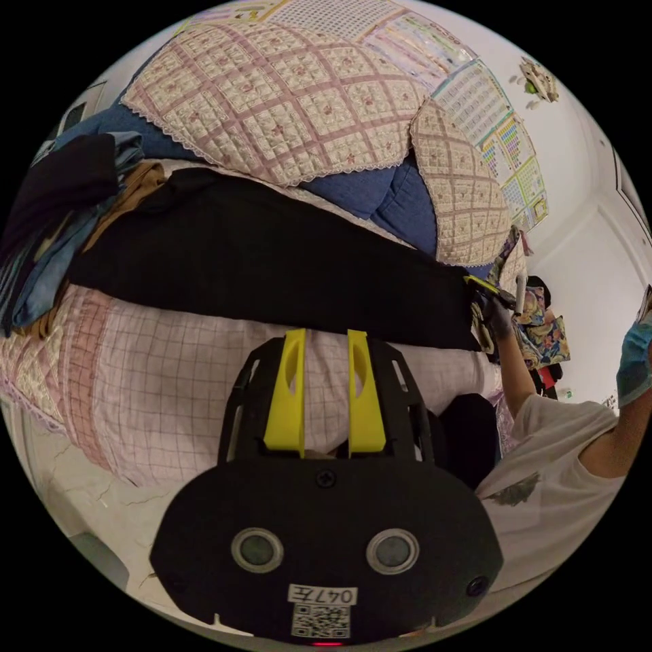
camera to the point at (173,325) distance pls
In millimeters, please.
264

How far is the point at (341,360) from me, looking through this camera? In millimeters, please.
402

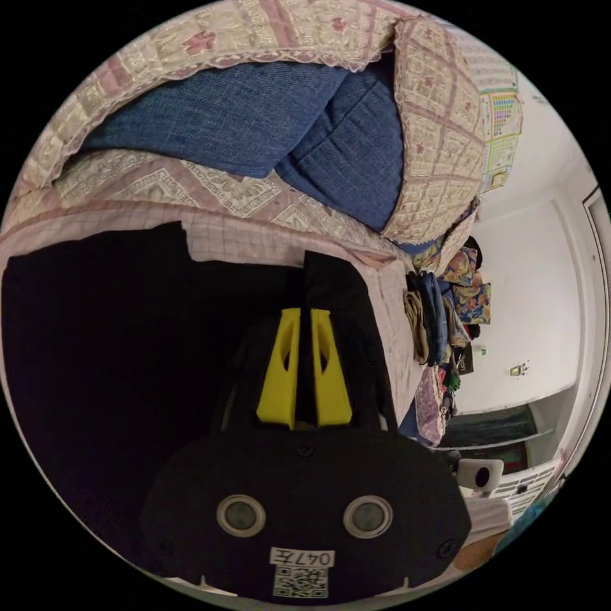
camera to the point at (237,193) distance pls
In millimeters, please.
315

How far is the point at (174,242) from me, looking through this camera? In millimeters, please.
180

